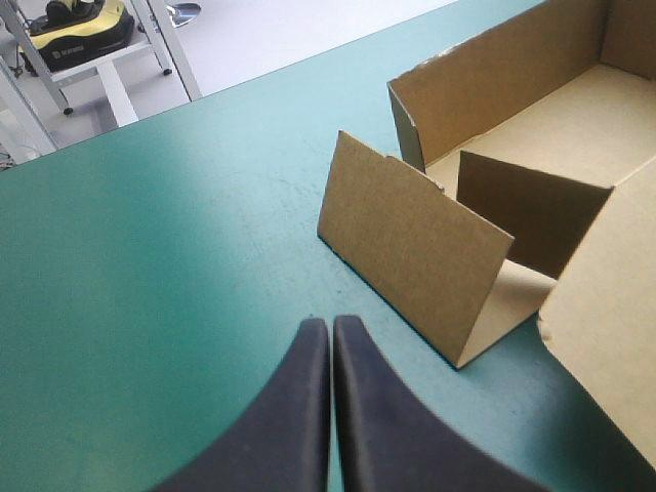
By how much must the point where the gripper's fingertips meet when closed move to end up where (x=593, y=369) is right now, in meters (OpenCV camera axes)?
(0.115, 0.033, 0.101)

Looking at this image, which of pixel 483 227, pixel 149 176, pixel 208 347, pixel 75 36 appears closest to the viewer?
pixel 483 227

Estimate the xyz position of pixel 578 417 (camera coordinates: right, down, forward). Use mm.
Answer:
(147, 114, 296)

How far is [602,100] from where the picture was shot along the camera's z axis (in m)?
0.515

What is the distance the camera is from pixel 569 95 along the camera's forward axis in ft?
1.741

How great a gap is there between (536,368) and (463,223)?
0.105m

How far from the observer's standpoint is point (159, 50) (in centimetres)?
303.1

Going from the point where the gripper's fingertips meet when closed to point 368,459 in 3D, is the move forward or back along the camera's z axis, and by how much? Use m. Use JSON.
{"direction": "back", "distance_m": 0.055}

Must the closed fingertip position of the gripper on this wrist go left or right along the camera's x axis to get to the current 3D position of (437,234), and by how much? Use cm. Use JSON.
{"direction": "right", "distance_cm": 7.2}

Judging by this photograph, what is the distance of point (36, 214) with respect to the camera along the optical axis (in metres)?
0.560

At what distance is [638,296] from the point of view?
216 mm

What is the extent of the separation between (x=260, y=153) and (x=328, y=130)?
3.20 inches

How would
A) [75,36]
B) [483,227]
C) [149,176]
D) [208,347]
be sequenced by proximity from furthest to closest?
[75,36] > [149,176] > [208,347] > [483,227]

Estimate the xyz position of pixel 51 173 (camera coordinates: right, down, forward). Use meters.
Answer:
(-0.329, -0.057, 0.618)

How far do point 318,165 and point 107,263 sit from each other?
0.743 ft

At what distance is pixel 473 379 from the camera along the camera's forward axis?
0.325 meters

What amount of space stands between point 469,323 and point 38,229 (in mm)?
452

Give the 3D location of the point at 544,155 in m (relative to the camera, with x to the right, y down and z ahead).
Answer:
(0.204, -0.060, 0.471)

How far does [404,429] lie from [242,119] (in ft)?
1.942

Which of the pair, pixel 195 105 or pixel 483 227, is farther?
pixel 195 105

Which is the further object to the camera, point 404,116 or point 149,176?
point 149,176

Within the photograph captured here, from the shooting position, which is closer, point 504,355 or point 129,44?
point 504,355

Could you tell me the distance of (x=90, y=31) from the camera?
319.2cm

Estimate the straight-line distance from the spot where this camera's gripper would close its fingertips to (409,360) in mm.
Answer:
238

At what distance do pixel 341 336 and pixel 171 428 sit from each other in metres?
0.282

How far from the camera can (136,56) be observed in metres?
3.147

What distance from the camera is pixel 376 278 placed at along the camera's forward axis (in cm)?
38.8
